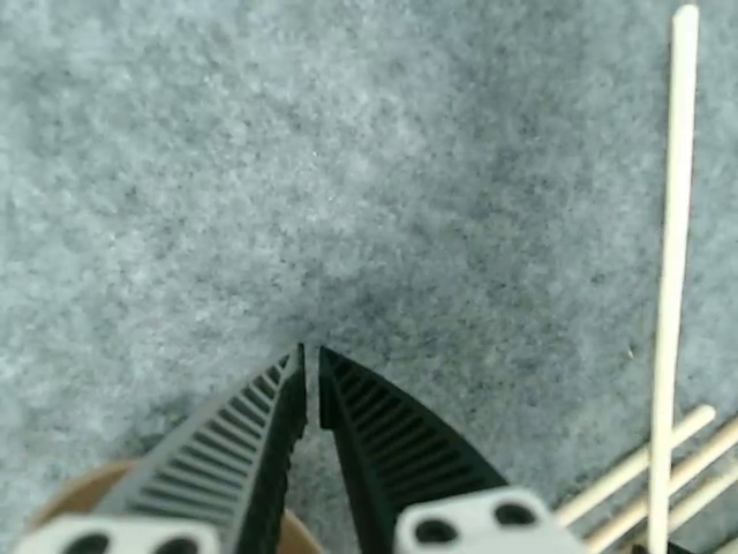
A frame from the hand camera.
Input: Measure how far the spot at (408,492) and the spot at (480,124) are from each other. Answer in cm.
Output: Around 8.9 centimeters.
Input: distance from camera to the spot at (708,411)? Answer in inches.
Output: Maybe 6.8 inches.
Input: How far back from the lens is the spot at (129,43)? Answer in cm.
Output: About 11.0 centimeters.
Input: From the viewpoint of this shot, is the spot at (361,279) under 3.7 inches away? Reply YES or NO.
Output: NO
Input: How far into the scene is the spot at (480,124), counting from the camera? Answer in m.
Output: Around 0.131 meters.
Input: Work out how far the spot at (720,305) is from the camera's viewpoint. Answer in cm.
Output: That's 16.4 centimeters.
